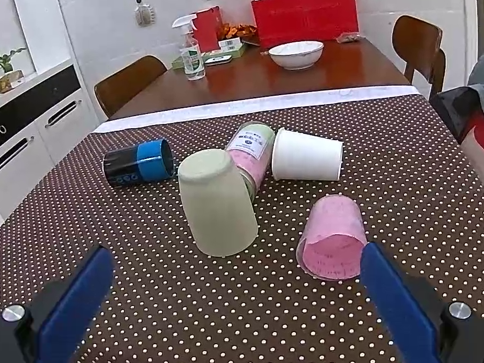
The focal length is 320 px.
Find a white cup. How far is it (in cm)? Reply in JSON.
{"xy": [305, 156], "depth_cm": 41.2}
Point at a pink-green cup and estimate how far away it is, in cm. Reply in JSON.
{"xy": [253, 149], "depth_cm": 43.3}
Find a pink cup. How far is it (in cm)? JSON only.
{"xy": [332, 245], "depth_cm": 27.9}
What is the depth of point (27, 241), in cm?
45.2
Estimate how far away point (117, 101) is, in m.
1.10
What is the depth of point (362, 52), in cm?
96.0
